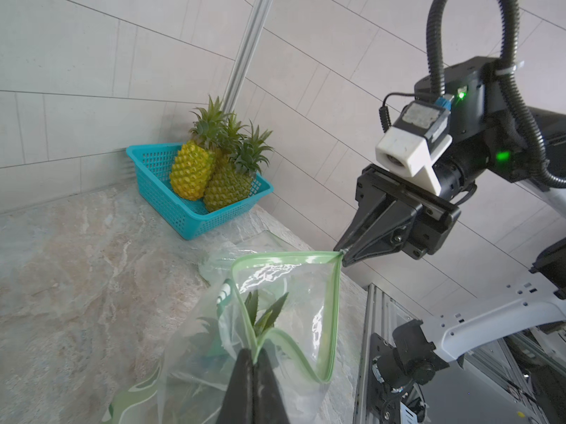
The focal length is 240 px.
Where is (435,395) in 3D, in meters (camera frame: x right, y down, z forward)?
(0.353, 0.403, 0.581)

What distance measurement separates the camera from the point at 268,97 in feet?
2.499

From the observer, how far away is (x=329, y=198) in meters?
0.795

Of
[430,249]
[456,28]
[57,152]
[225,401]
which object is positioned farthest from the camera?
[456,28]

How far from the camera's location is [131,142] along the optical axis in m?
0.544

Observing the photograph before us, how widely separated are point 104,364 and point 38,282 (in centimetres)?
16.3

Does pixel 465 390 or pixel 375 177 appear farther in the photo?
pixel 465 390

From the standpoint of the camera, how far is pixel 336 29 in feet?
2.175

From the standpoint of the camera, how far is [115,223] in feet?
1.524

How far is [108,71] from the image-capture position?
424 mm

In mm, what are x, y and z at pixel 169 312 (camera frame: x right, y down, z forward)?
(-203, 168, 393)

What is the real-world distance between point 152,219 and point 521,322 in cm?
69.8

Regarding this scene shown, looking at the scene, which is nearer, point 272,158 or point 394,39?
point 394,39

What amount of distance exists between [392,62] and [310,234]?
50.6 cm

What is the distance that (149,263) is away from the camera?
44.0cm

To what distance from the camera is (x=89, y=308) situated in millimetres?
330

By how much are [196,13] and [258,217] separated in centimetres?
50.3

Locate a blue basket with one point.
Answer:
(161, 176)
